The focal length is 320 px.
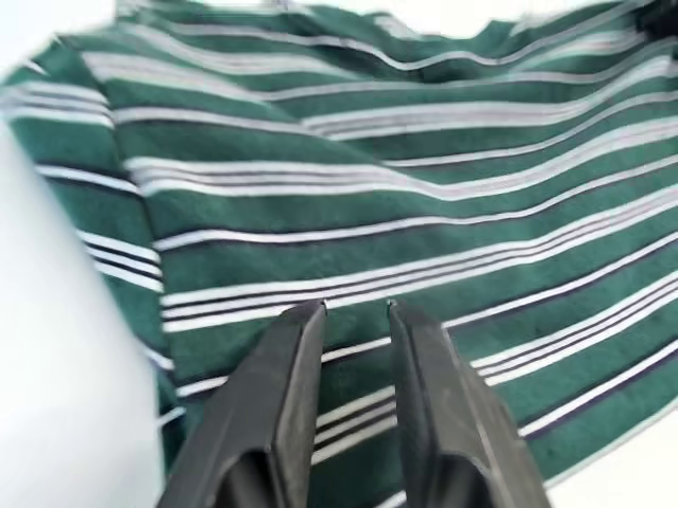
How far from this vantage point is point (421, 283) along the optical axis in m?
0.120

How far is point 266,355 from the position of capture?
0.069m

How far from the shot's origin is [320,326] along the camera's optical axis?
0.086 m

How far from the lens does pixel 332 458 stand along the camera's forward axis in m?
0.092

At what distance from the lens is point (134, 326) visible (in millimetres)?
93

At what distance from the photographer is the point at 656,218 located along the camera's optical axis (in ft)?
0.526

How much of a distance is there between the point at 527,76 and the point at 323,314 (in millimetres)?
175

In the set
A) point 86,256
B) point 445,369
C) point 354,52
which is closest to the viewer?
point 445,369

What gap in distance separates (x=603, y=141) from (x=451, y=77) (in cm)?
8.5

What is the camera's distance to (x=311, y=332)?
0.257 ft

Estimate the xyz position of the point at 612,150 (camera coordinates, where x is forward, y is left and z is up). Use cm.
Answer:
(16.4, -13.7, 6.4)

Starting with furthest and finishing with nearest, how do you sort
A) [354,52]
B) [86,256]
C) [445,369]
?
1. [354,52]
2. [86,256]
3. [445,369]

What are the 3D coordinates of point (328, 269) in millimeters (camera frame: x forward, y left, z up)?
(113, 6, 2)

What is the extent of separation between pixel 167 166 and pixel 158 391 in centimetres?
7.0

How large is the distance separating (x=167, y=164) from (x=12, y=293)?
6.2cm

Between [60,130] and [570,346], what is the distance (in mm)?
195

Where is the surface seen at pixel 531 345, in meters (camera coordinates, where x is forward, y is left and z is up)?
(0.123, -0.071, -0.027)

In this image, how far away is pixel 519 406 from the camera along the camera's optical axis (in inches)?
4.41

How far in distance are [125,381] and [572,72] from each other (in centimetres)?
26.8

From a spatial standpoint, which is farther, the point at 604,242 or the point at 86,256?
the point at 604,242

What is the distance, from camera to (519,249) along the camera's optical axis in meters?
0.135

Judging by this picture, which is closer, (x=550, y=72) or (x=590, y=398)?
(x=590, y=398)
